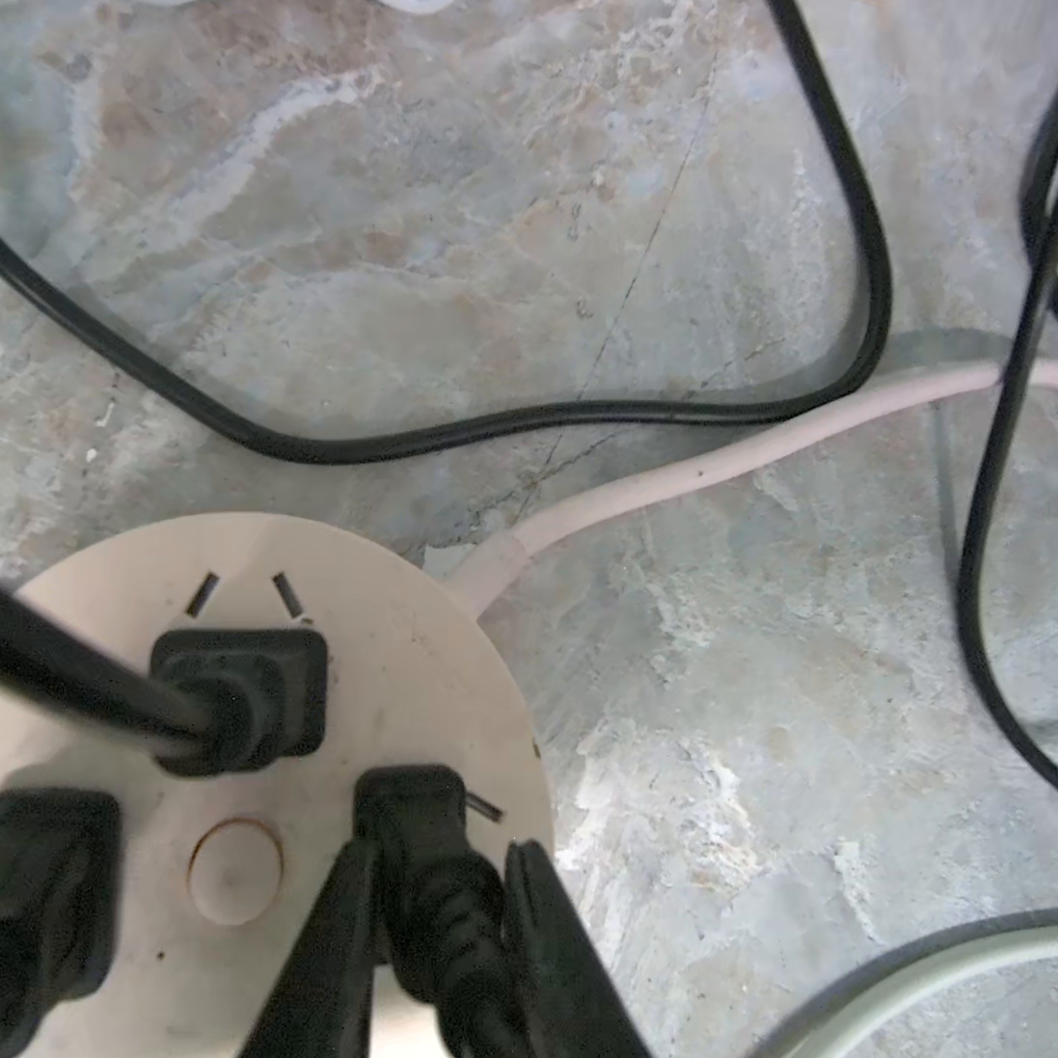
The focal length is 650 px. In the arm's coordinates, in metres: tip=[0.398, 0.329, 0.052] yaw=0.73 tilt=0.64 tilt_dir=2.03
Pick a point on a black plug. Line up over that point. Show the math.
Black plug: at (408, 800)
Where the gripper would land: (437, 882)
Gap right in the image ≈ -0.003 m
Gap up in the image ≈ 0.008 m
Image right, in the arm's axes = (cos(yaw), sin(yaw)) = (cos(0.73), sin(0.73)) = (0.745, 0.667)
Image up, in the arm's axes = (-sin(yaw), cos(yaw)) = (-0.667, 0.745)
Move = gap right * image right + gap up * image up = -0.003 * (0.745, 0.667) + 0.008 * (-0.667, 0.745) = (-0.008, 0.004) m
Target = tip + move = (0.398, 0.329) + (-0.008, 0.004) = (0.390, 0.333) m
Distance to move = sqrt((-0.008)^2 + 0.004^2) = 0.009 m
Lined up to begin with (within 0.02 m)? 0.009 < 0.02, so yes
